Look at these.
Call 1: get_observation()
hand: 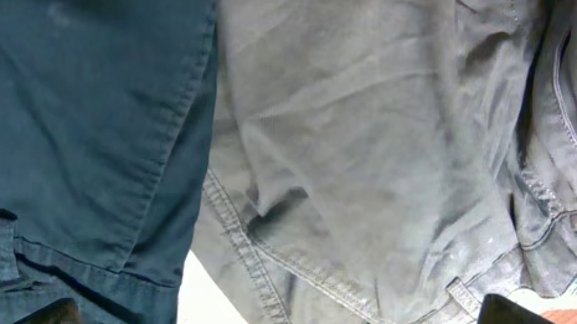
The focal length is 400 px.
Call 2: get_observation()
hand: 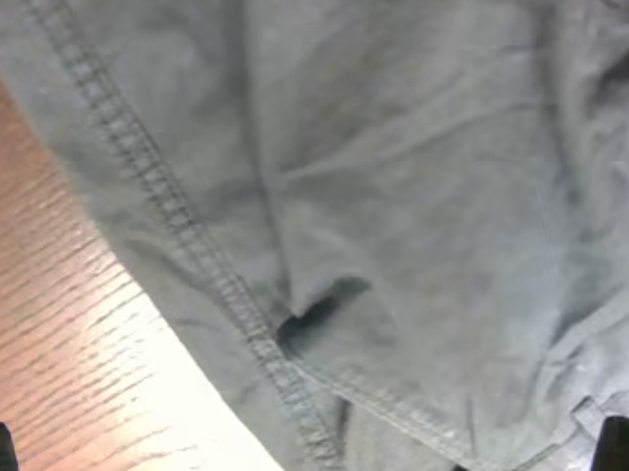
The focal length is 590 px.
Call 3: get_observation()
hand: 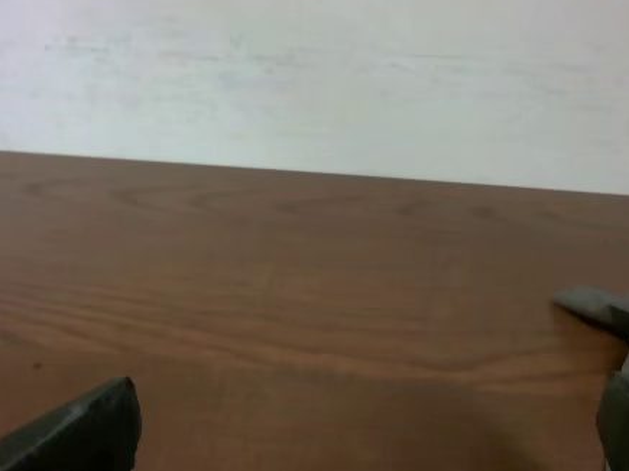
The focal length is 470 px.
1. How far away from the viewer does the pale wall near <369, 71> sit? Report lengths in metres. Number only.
0.546
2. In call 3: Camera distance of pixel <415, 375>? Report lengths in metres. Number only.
0.316
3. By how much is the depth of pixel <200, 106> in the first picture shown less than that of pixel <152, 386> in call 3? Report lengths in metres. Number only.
0.122
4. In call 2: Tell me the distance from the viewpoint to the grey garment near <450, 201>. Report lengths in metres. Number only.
0.206
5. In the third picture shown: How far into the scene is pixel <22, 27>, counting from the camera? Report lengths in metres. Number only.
0.609
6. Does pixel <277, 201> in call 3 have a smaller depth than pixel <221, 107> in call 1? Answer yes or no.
No.
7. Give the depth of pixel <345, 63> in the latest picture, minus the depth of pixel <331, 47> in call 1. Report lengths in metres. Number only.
0.355
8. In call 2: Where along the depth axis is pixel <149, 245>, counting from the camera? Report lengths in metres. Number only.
0.210
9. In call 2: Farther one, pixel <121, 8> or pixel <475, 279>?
pixel <475, 279>
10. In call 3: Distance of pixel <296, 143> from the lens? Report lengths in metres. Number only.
0.608
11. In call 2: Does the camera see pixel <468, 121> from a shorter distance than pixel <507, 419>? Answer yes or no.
Yes.
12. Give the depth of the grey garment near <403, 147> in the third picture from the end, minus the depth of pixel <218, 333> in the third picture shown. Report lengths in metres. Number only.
-0.145
